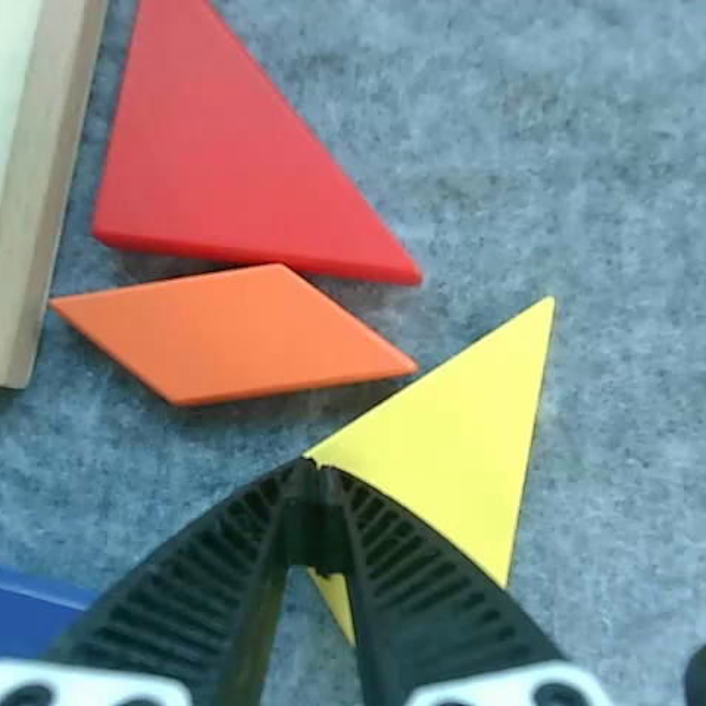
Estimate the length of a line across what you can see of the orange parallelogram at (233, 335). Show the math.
True span ≈ 2.6 cm
Opposite edges: (224, 271), (243, 399)
Apparent span = sqrt((243 - 224)^2 + (399 - 271)^2) = 129 px
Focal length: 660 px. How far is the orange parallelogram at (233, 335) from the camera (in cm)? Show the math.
Distance from the camera = focal length * true span / apparent span = 660 * 2.6 / 129 = 13.3 cm
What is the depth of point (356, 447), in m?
0.128
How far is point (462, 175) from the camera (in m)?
0.143
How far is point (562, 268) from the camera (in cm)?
14.0
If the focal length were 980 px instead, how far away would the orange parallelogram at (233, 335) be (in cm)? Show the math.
Distance from the camera = focal length * true span / apparent span = 980 * 2.6 / 129 = 19.8 cm
